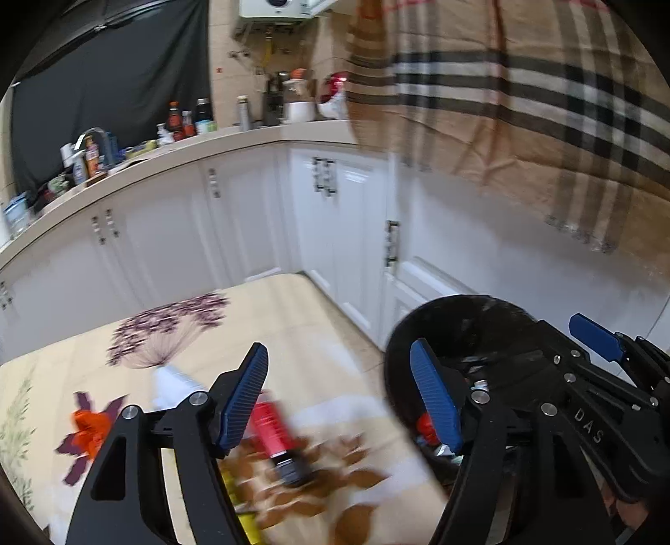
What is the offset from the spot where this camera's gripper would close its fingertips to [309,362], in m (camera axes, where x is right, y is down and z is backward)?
(-0.024, 0.032, -0.075)

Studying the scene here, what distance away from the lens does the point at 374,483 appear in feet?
0.40

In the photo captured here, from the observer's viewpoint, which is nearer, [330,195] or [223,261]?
[330,195]

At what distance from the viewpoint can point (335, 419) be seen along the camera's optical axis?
16.2 cm

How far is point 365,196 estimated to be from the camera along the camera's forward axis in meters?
0.63

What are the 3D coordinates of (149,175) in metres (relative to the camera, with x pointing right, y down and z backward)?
(-0.678, -0.378, -0.678)

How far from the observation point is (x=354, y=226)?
0.73m

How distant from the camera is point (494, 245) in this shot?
371 mm

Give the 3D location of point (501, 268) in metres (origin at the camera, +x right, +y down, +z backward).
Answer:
(0.275, -0.021, -0.372)

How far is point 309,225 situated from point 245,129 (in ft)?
2.42

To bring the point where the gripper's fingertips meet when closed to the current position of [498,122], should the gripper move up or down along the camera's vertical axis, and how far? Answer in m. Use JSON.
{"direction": "up", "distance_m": 0.233}

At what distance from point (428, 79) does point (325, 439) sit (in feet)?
1.51

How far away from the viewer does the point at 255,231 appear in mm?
1045

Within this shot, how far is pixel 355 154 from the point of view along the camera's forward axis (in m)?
0.60

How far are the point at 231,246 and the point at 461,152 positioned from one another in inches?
37.52

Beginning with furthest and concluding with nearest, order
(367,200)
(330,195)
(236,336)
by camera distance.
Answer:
1. (330,195)
2. (367,200)
3. (236,336)

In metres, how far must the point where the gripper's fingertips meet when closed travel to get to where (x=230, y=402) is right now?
0.07

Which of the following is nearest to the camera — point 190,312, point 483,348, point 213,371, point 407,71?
point 213,371

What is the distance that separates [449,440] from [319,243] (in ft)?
3.12

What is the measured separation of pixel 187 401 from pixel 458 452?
3.48 inches

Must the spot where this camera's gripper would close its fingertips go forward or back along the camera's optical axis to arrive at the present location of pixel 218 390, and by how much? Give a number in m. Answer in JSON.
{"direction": "back", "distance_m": 0.051}

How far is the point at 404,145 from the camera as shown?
1.278 ft

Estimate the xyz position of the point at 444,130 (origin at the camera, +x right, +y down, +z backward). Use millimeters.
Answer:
(155, -221, -307)

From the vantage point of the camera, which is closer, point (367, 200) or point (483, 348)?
point (483, 348)

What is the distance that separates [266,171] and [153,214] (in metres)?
0.48

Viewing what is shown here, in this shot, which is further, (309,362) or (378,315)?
(378,315)

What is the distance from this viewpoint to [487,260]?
15.48 inches
